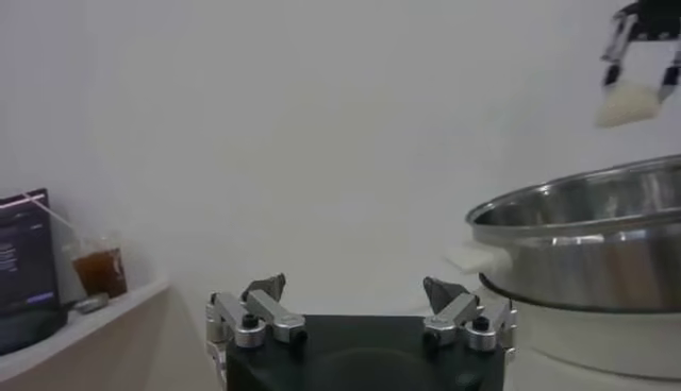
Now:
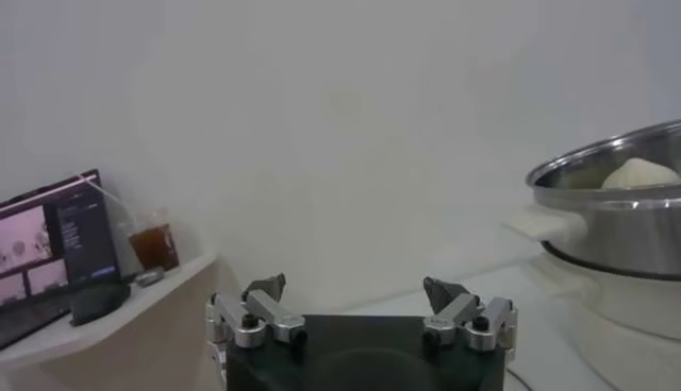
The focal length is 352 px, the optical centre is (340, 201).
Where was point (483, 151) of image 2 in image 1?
[436, 189]
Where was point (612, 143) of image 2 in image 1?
[539, 189]
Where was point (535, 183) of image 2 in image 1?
[475, 220]
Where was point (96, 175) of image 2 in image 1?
[44, 195]
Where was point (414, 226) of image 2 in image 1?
[370, 259]
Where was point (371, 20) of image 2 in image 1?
[335, 62]
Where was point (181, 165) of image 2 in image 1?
[138, 188]
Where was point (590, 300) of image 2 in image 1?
[518, 330]
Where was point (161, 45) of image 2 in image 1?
[127, 69]
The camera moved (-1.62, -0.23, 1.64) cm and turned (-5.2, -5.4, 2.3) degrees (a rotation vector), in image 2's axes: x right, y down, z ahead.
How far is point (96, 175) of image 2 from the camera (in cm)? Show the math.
Match in image 1: (44, 195)
Lens distortion: small
With the camera's turn undone = (44, 195) rotated by (5.2, 5.4, -2.3) degrees = (95, 175)
Shift in x = 95 − 96 = -1 px, too small to triangulate
Estimated depth ≈ 75.7 cm
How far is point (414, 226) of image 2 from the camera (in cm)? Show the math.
Match in image 1: (370, 259)
Lens distortion: small
With the camera's turn undone = (370, 259) rotated by (5.2, 5.4, -2.3) degrees = (405, 225)
Shift in x = 405 − 414 = -9 px, too small to triangulate
Estimated depth ≈ 69.8 cm
